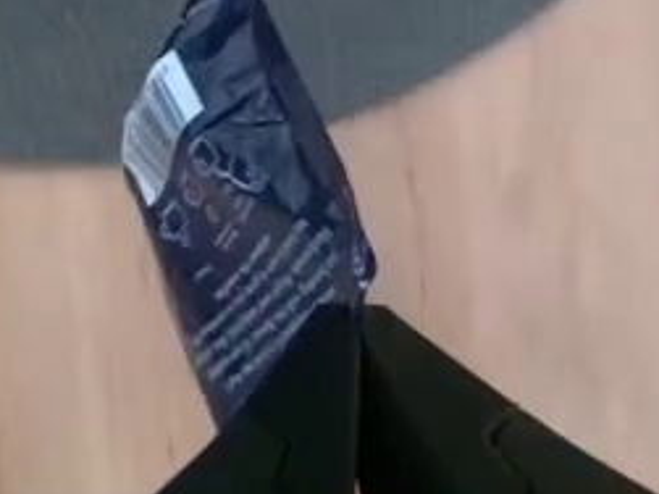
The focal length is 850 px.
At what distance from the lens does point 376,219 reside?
0.650ft

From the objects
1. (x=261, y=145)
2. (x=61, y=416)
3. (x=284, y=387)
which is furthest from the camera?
(x=61, y=416)

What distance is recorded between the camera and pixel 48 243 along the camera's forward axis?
0.188 m

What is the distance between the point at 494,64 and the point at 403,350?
12.7 centimetres

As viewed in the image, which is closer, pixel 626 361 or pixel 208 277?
pixel 208 277

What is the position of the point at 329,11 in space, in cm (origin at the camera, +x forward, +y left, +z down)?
(19.6, 0.0, -5.5)

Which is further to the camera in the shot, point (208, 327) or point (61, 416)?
point (61, 416)

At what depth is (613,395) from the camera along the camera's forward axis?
0.205 metres

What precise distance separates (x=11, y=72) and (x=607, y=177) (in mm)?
141

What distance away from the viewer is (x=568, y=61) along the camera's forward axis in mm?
205

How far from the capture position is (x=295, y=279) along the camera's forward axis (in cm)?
12.0

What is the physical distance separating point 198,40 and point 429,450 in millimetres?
78

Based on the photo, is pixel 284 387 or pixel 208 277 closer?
pixel 284 387

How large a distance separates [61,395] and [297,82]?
102mm

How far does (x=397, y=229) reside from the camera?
199mm

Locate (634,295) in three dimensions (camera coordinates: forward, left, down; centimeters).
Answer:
(20.6, -7.1, 1.1)

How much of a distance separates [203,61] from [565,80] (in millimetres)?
109

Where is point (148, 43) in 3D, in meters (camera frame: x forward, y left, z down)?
(0.190, 0.042, -0.047)

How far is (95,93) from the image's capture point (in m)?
0.188

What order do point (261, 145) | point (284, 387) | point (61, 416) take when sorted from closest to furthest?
point (284, 387) < point (261, 145) < point (61, 416)

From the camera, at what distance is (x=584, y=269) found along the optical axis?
20.5 cm

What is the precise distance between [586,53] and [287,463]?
0.166m

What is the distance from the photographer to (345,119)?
0.647ft
